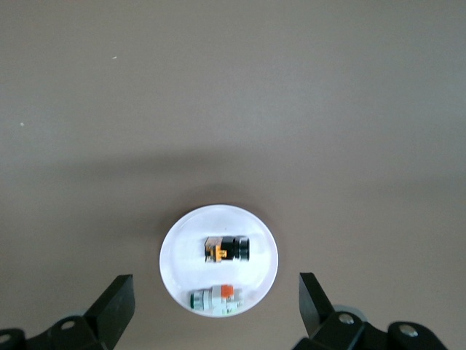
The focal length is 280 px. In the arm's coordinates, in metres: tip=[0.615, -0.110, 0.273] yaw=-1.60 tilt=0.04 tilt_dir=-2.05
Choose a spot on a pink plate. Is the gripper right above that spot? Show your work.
Pink plate: pixel (178, 255)
Where the gripper would land: (219, 191)
Gap right in the picture ≈ -0.067 m
Gap up in the picture ≈ -0.102 m
Picture right, in the arm's axes = (cos(yaw), sin(yaw)) = (cos(-1.60), sin(-1.60)) = (-0.029, -1.000)
Picture up, in the arm's axes = (-sin(yaw), cos(yaw)) = (1.000, -0.029)
Move = gap right × picture right + gap up × picture up = -0.067 × (-0.029, -1.000) + (-0.102) × (1.000, -0.029) = (-0.100, 0.070) m
New position = tip + move = (0.615, -0.110) + (-0.100, 0.070) = (0.515, -0.040) m
Distance to move = √((-0.100)² + 0.070²) = 0.122 m
Lined up (within 0.02 m)? 0.122 ≥ 0.02, so no
